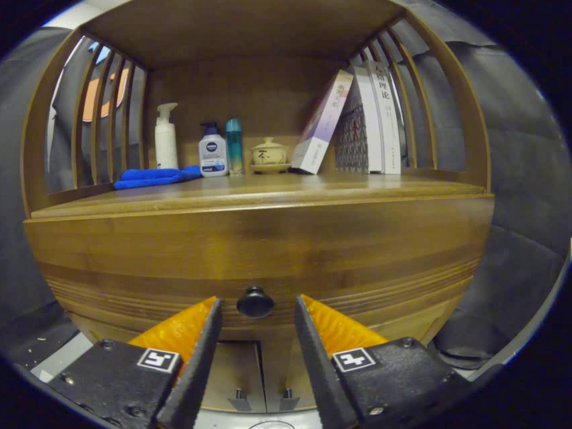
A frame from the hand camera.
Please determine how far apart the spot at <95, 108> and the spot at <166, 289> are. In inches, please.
about 14.2 inches
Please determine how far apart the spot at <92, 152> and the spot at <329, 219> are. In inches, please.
about 14.7 inches
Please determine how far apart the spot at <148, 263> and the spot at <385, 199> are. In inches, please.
about 7.4 inches
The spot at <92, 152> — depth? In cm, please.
about 22.8 centimeters
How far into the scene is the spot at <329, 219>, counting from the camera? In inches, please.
about 5.8 inches
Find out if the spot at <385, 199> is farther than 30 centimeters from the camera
no
